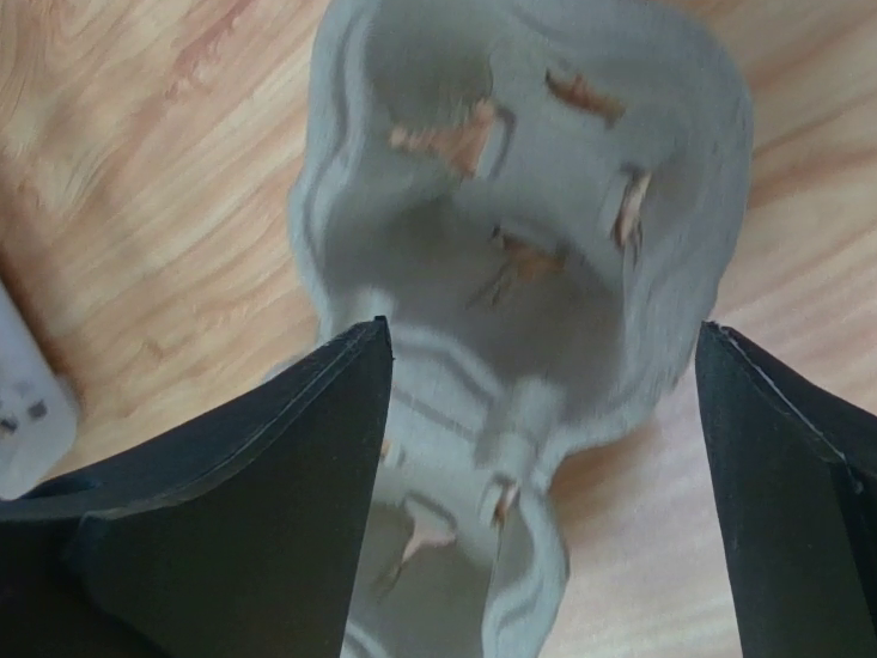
1. whats the distance gripper tips -> the carrier near 523,61
[A] 7.9 centimetres [B] 4.8 centimetres
[A] 7.9 centimetres
